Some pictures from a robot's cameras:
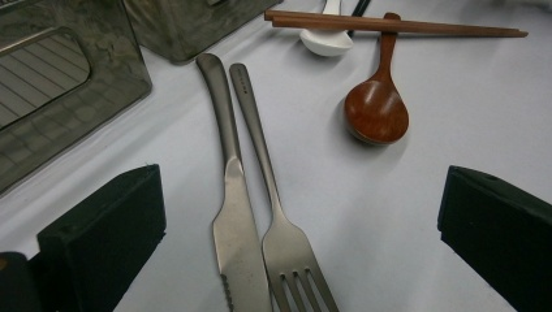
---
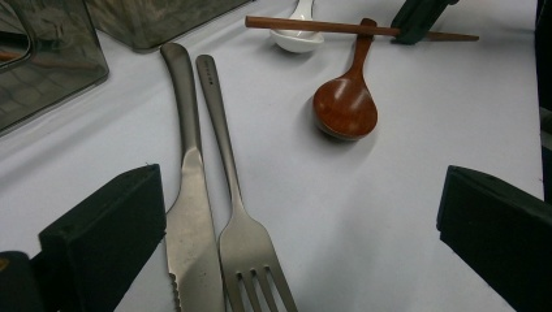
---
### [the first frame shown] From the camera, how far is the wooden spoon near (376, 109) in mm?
~183 millimetres

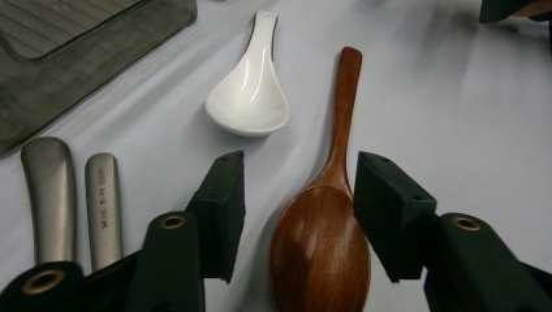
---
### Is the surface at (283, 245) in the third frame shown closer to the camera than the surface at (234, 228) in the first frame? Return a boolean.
true

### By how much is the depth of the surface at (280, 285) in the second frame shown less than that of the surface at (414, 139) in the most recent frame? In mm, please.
57 millimetres

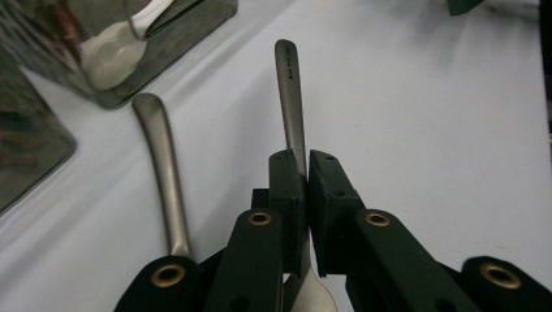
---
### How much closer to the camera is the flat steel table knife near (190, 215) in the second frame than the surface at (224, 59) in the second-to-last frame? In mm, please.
55 millimetres

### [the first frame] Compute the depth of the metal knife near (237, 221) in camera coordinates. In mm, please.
~141 millimetres

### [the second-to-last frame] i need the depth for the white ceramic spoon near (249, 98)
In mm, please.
~152 millimetres

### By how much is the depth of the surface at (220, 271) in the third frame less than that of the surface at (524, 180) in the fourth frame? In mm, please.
108 millimetres

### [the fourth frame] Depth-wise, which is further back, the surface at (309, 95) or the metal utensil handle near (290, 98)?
the surface at (309, 95)

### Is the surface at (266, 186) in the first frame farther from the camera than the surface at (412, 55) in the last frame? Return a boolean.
false

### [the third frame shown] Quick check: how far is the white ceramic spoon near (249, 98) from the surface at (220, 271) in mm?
~101 millimetres

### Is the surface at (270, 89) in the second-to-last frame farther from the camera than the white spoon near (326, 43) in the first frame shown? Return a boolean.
false

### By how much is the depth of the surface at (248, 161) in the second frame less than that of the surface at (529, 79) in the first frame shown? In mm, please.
77 millimetres

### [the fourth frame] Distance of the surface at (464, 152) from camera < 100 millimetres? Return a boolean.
false

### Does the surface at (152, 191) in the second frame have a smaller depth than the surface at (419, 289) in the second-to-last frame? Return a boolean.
true

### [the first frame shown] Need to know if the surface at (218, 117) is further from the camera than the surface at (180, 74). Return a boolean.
false

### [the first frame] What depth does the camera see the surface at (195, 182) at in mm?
~156 millimetres

